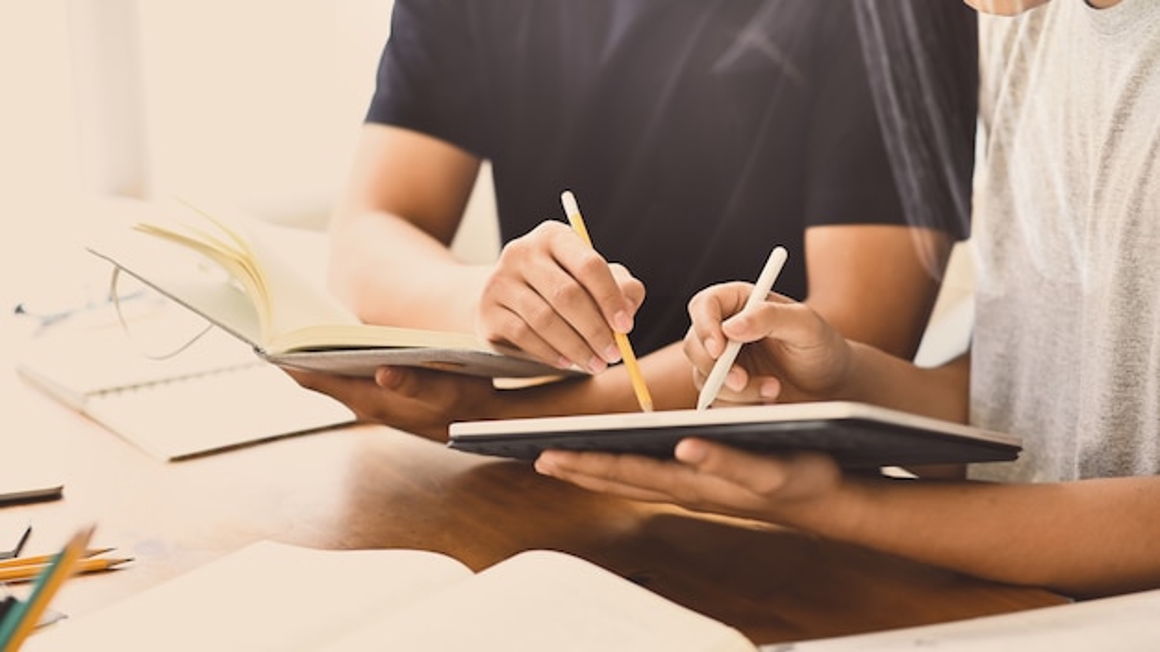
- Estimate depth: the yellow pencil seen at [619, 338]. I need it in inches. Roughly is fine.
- around 42 in
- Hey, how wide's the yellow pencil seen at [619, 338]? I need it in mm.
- around 6 mm
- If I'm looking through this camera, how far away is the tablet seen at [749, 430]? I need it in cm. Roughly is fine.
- around 83 cm
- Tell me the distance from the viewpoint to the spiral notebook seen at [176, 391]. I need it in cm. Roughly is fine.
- around 127 cm
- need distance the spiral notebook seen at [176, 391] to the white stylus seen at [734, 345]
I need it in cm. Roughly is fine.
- around 45 cm
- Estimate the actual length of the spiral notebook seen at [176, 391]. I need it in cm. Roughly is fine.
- around 23 cm
